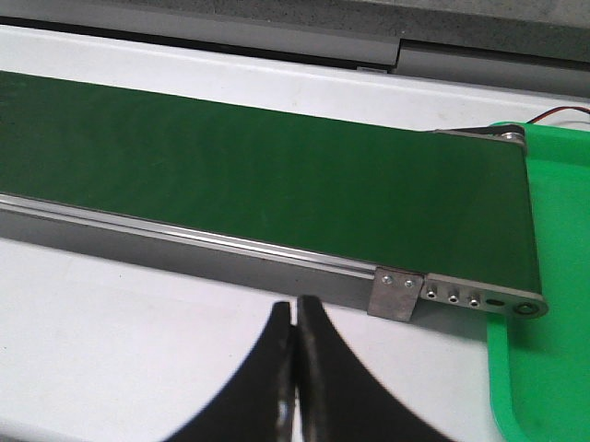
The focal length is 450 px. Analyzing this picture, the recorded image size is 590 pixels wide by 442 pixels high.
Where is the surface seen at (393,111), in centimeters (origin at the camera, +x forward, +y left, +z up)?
(52.4, -11.6, 11.3)

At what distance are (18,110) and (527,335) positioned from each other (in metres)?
0.48

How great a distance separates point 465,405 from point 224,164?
25.6 cm

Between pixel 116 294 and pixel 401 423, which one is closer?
pixel 401 423

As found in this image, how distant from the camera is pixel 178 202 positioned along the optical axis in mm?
351

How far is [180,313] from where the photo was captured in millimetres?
367

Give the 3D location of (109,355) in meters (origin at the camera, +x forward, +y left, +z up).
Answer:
(0.345, 0.138, -0.110)

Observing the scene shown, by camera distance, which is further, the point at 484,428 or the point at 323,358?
the point at 484,428

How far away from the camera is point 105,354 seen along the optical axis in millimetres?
346

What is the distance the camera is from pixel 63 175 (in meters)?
0.37

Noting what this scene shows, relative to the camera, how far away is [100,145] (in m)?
0.39

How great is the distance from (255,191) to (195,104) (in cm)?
12.4

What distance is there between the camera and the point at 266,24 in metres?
0.56

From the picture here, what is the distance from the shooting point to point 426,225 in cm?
33.7

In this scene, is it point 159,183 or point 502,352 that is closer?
point 502,352

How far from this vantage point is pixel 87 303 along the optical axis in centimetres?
37.2

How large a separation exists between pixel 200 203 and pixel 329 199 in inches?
3.94
